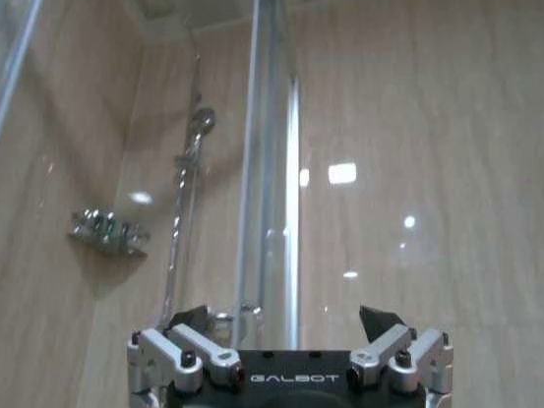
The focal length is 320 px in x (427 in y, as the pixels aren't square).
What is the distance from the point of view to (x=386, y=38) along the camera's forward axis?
1.452 m

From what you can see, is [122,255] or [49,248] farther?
[122,255]

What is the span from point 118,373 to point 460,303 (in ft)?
4.071

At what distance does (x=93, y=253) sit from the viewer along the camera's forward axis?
135.1cm

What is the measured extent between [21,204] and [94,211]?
0.921 feet

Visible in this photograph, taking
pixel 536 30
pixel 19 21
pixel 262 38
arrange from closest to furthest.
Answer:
pixel 19 21 → pixel 262 38 → pixel 536 30

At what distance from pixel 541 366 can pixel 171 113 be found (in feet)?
5.278

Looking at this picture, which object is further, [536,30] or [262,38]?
[536,30]

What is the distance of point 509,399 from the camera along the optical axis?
0.931 meters

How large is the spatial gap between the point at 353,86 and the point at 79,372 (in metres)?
1.430

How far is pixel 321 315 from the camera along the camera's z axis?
3.705 ft

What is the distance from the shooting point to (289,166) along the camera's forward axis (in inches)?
50.74

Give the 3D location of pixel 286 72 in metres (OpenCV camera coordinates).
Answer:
(0.062, -0.423, 1.382)

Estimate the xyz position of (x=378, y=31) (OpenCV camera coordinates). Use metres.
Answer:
(0.482, -0.588, 1.475)

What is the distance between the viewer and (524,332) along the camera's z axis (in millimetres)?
976

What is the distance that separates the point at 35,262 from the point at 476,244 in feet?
4.975

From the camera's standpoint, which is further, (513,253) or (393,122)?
(393,122)

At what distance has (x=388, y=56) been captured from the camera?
4.663 ft

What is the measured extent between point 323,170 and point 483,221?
576mm

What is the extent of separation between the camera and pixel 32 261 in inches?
43.15

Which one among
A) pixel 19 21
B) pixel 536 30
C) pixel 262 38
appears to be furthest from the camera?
pixel 536 30

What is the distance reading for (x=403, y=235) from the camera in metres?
1.155

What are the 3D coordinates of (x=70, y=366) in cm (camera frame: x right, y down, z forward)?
(-77.2, 46.6, 120.6)
